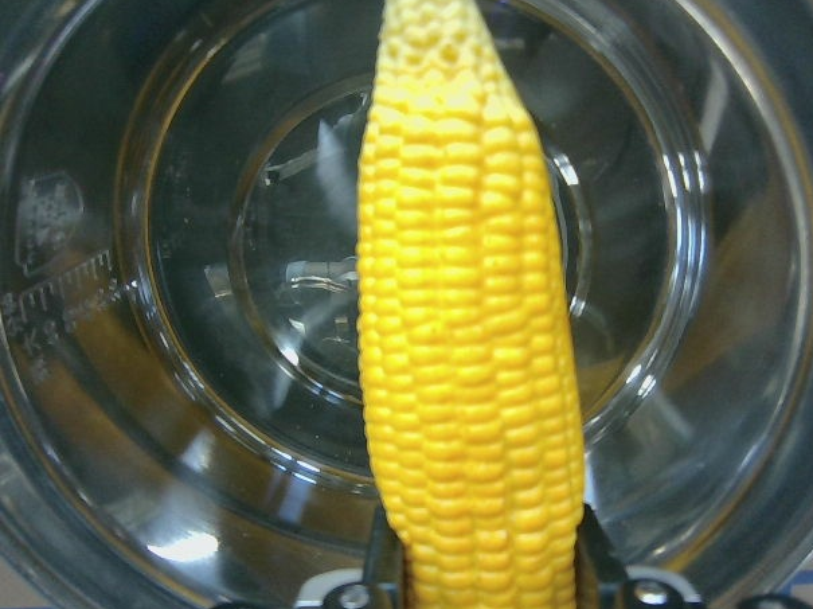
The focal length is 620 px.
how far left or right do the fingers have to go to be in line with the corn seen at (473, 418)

My estimate is 4 millimeters to the left.

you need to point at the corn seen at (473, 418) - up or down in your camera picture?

Direction: up.

